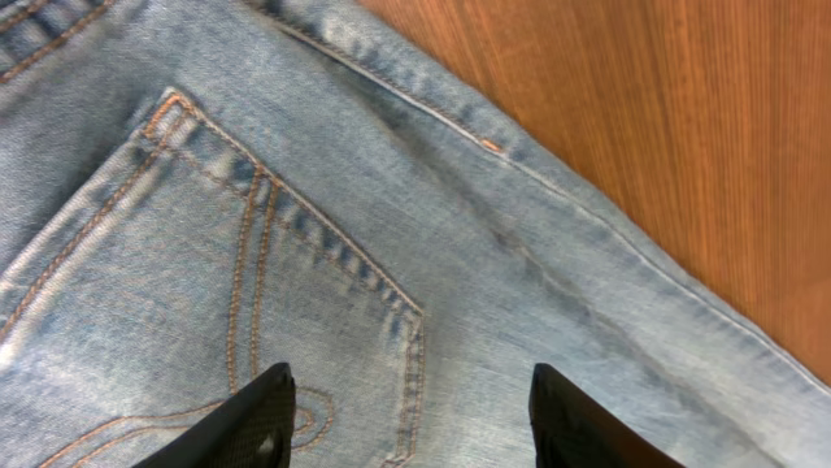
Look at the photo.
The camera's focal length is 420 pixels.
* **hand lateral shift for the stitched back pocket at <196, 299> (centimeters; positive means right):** -6.3
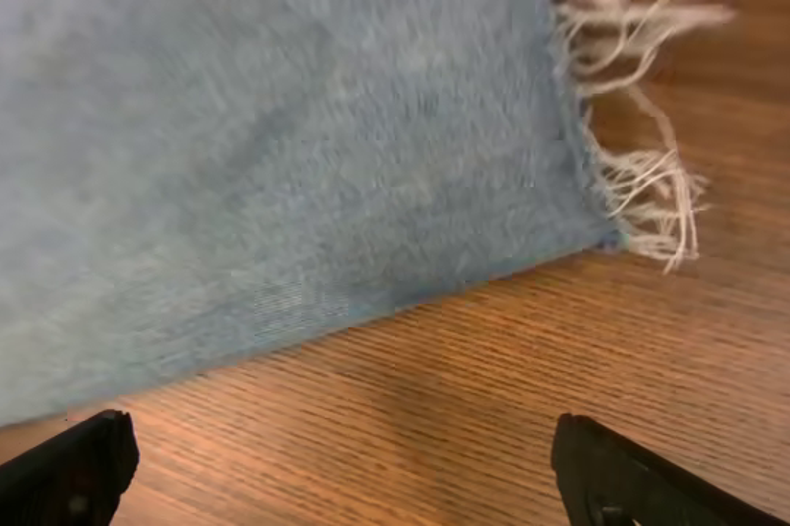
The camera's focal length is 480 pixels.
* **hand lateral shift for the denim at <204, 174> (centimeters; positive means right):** -4.6
